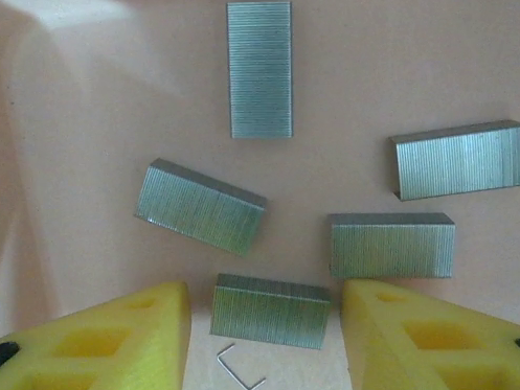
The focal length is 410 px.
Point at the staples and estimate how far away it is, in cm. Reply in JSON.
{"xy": [261, 70], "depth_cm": 7.9}
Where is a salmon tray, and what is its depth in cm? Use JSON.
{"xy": [82, 123], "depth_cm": 8.9}
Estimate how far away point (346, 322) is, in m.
0.089
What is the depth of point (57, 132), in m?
0.090
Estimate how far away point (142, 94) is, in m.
0.087
